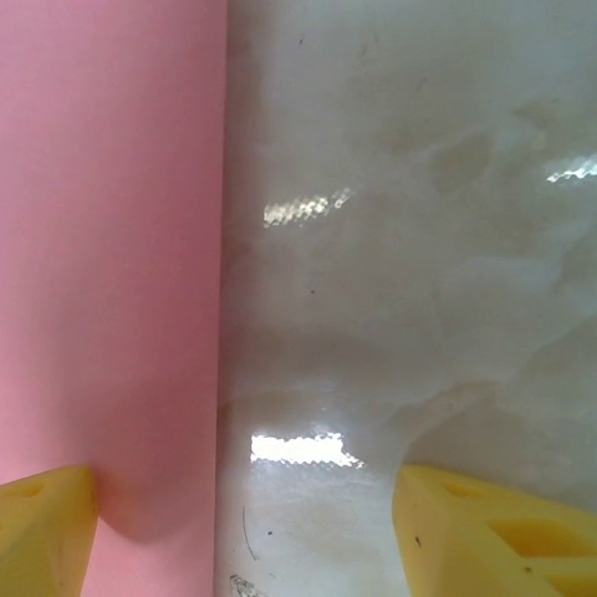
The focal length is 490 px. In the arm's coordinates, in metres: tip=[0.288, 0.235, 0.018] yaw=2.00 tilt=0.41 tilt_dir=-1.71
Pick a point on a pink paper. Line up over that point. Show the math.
Pink paper: at (45, 133)
Spot straight below the gripper: (263, 460)
Error right in the picture ≈ -0.044 m
Error up in the picture ≈ 0.067 m
Picture right, in the arm's axes = (cos(yaw), sin(yaw)) = (cos(2.00), sin(2.00)) = (-0.416, 0.909)
Picture up, in the arm's axes = (-sin(yaw), cos(yaw)) = (-0.909, -0.416)
Move = error right × picture right + error up × picture up = -0.044 × (-0.416, 0.909) + 0.067 × (-0.909, -0.416) = (-0.043, -0.068) m
Target = tip + move = (0.288, 0.235) + (-0.043, -0.068) = (0.245, 0.167) m
Distance to move = √((-0.043)² + (-0.068)²) = 0.080 m
Lined up already (within 0.02 m)? 0.080 ≥ 0.02, so no
